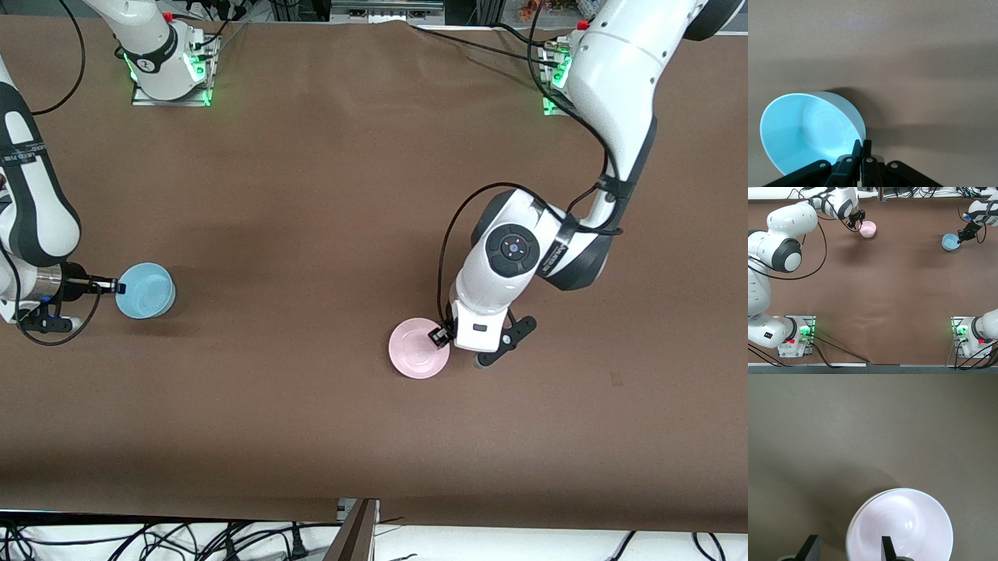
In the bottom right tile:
Estimate the straight-line distance from the gripper tips to the bowl at (911, 525).
(A) 52 mm
(B) 238 mm
(C) 111 mm
(C) 111 mm
